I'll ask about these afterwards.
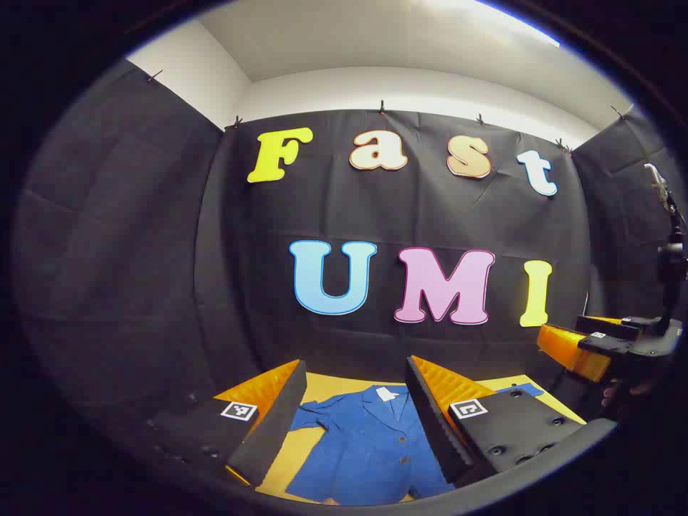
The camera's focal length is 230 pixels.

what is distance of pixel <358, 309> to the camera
0.847 m
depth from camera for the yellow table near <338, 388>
0.776 m
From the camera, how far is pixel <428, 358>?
0.793 m
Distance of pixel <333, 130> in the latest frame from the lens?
0.881 m
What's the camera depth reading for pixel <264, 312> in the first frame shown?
0.931 m
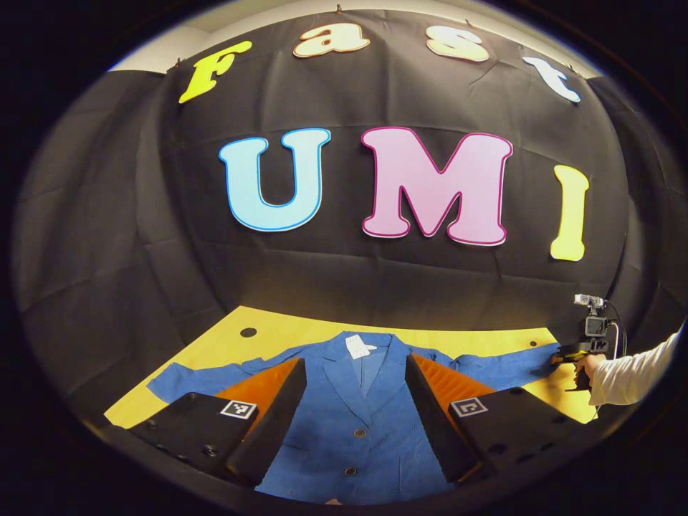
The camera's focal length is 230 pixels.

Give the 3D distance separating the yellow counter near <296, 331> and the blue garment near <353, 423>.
0.400 m
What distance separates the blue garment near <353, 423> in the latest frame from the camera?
0.342 m
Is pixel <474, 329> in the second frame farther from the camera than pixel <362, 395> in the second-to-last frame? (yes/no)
No
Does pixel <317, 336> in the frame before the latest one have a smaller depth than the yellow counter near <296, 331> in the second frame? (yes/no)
No
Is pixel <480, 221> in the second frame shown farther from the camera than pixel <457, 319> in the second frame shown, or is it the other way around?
Pixel <457, 319> in the second frame shown
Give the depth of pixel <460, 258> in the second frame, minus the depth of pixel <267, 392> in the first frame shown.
0.432 m
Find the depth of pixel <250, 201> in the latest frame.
0.599 m
